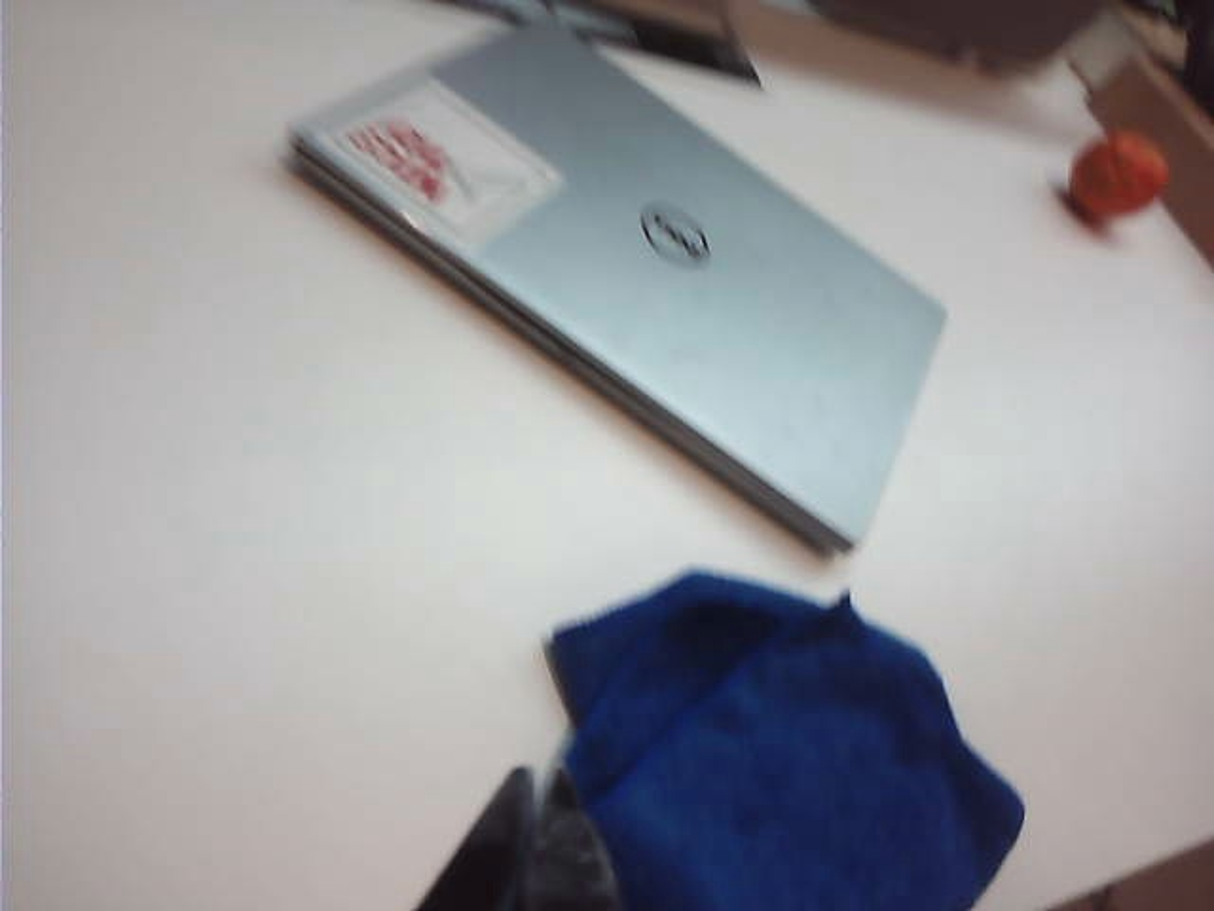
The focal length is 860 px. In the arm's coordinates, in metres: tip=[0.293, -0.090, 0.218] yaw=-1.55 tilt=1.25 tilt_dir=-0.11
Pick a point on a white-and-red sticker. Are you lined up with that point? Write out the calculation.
White-and-red sticker: at (439, 156)
Spot straight below the gripper: below the picture
Offset right in the picture ≈ -0.031 m
Offset up in the picture ≈ 0.351 m
Picture right, in the arm's axes = (cos(yaw), sin(yaw)) = (cos(-1.55), sin(-1.55)) = (0.021, -1.000)
Picture up, in the arm's axes = (-sin(yaw), cos(yaw)) = (1.000, 0.021)
Move = offset right × picture right + offset up × picture up = -0.031 × (0.021, -1.000) + 0.351 × (1.000, 0.021) = (0.350, 0.038) m
Target = tip + move = (0.293, -0.090) + (0.350, 0.038) = (0.643, -0.052) m
Length of the move = √(0.350² + 0.038²) = 0.352 m
Lined up (within 0.02 m)? 0.352 ≥ 0.02, so no
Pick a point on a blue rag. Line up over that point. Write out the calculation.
Blue rag: at (782, 765)
Spot straight below the gripper: below the picture
Offset right in the picture ≈ 0.145 m
Offset up in the picture ≈ 0.090 m
Picture right, in the arm's axes = (cos(yaw), sin(yaw)) = (cos(-1.55), sin(-1.55)) = (0.021, -1.000)
Picture up, in the arm's axes = (-sin(yaw), cos(yaw)) = (1.000, 0.021)
Move = offset right × picture right + offset up × picture up = 0.145 × (0.021, -1.000) + 0.090 × (1.000, 0.021) = (0.093, -0.143) m
Target = tip + move = (0.293, -0.090) + (0.093, -0.143) = (0.386, -0.233) m
Length of the move = √(0.093² + (-0.143)²) = 0.171 m
Lined up before moving (within 0.02 m)? 0.171 ≥ 0.02, so no
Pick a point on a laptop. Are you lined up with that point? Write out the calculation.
Laptop: at (645, 266)
Spot straight below the gripper: below the picture
Offset right in the picture ≈ 0.080 m
Offset up in the picture ≈ 0.328 m
Picture right, in the arm's axes = (cos(yaw), sin(yaw)) = (cos(-1.55), sin(-1.55)) = (0.021, -1.000)
Picture up, in the arm's axes = (-sin(yaw), cos(yaw)) = (1.000, 0.021)
Move = offset right × picture right + offset up × picture up = 0.080 × (0.021, -1.000) + 0.328 × (1.000, 0.021) = (0.330, -0.073) m
Target = tip + move = (0.293, -0.090) + (0.330, -0.073) = (0.623, -0.163) m
Length of the move = √(0.330² + (-0.073)²) = 0.338 m
Lined up (within 0.02 m)? 0.338 ≥ 0.02, so no
